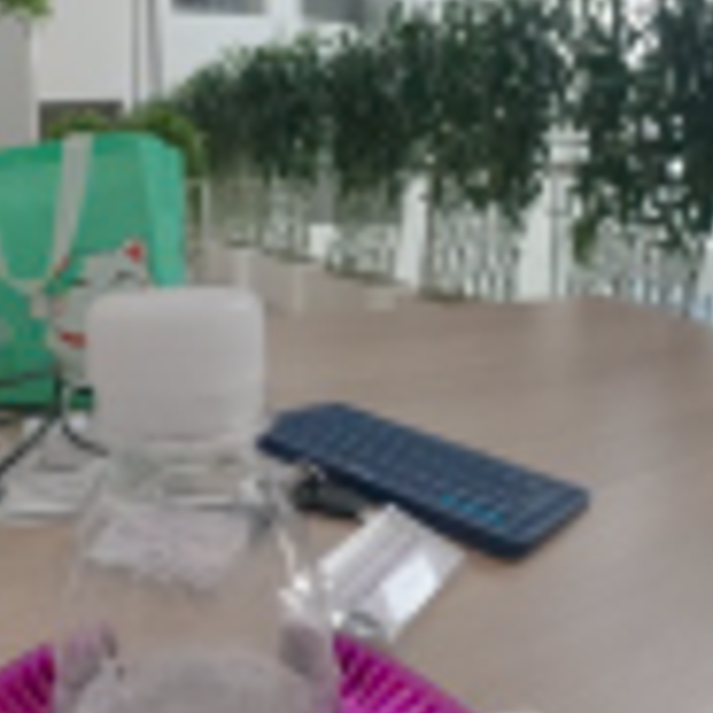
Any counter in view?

Yep.

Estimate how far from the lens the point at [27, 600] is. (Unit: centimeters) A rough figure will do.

About 29cm.

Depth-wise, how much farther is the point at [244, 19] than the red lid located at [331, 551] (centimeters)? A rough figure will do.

Can't see any red lid.

